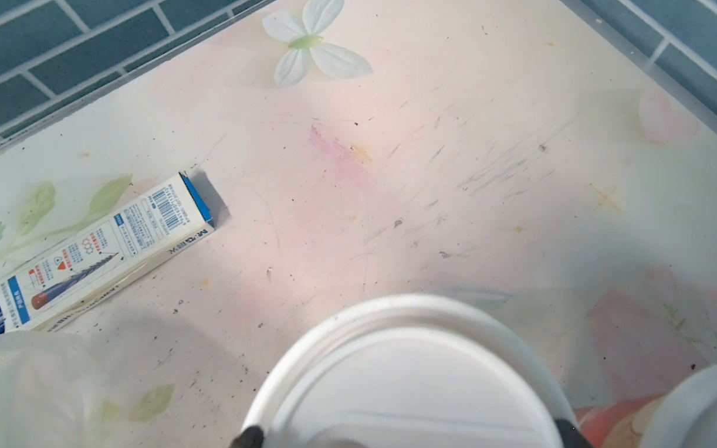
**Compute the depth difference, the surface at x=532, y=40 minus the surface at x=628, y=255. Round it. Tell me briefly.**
by 8 cm

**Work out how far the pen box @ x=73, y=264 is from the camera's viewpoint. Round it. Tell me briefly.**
30 cm.

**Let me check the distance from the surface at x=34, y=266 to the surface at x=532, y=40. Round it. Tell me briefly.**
44 cm

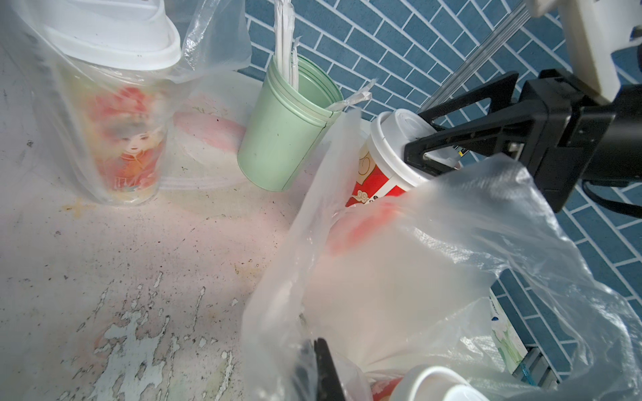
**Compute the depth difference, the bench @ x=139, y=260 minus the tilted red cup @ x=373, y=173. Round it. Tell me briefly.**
by 3 cm

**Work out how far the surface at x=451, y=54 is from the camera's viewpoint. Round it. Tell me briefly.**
67 cm.

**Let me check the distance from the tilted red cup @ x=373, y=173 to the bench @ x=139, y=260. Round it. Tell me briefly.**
25 cm

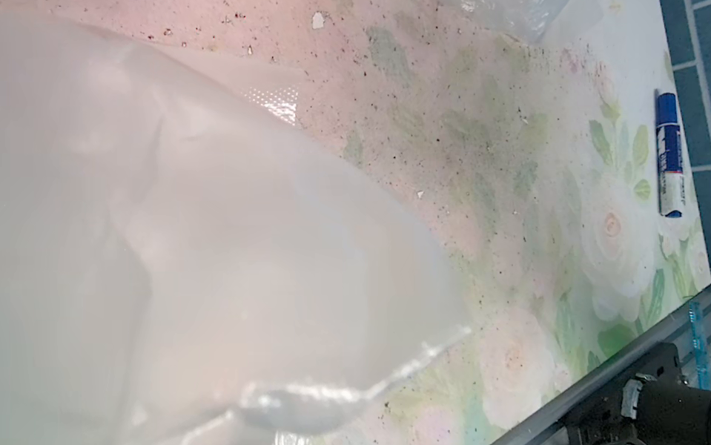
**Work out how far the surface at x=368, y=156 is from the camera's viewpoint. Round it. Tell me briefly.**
35 cm.

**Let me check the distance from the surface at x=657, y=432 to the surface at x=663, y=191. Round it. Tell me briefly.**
26 cm

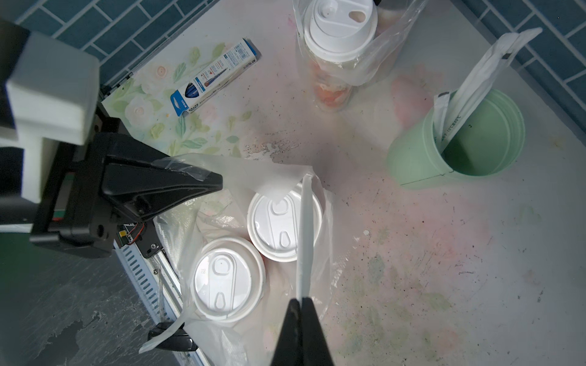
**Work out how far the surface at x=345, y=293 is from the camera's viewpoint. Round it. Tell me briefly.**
39 cm.

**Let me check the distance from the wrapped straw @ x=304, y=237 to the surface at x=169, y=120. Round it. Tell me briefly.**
48 cm

